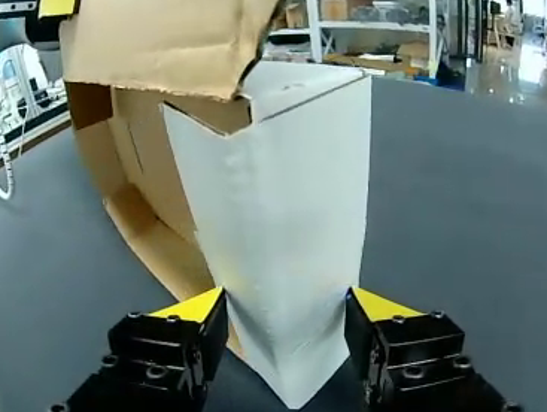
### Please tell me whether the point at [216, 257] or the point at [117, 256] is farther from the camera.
the point at [117, 256]

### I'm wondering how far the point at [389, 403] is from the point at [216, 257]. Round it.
around 0.07 meters

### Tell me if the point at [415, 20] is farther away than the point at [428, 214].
yes

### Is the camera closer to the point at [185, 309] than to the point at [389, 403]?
no

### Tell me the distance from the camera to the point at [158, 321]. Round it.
around 0.09 meters

